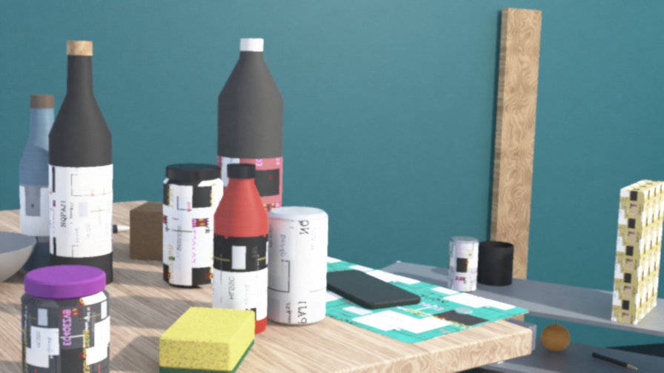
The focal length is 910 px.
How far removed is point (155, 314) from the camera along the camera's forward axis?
101.8cm

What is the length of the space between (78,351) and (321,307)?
0.302 m

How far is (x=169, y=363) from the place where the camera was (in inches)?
32.45

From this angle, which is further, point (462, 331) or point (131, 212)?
point (131, 212)

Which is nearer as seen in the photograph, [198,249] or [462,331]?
[462,331]

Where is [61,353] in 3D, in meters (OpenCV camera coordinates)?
(-0.227, 0.140, 0.765)

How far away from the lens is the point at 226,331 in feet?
2.769

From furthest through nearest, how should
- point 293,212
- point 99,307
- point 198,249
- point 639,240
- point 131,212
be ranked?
point 639,240 → point 131,212 → point 198,249 → point 293,212 → point 99,307

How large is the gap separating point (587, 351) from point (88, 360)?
1615mm

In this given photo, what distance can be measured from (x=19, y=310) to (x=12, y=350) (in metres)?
0.144

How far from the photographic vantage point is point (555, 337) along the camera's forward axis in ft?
6.951

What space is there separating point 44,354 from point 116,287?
365 mm

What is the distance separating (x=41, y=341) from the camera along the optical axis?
76.5 centimetres

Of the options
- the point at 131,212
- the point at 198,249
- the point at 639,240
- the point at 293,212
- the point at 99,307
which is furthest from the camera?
the point at 639,240

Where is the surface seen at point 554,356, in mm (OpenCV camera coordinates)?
(515, 393, 2108)

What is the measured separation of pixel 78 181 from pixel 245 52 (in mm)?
277

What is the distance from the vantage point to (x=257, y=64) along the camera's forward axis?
1.200 m

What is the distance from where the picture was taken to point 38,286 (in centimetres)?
76.2

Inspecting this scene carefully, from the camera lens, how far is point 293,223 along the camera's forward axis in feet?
3.168

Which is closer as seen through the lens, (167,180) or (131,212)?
(167,180)

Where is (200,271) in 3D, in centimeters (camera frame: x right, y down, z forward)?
(-16.2, 10.6, 112.5)

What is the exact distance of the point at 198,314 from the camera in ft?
2.935

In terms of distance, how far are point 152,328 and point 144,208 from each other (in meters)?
0.360
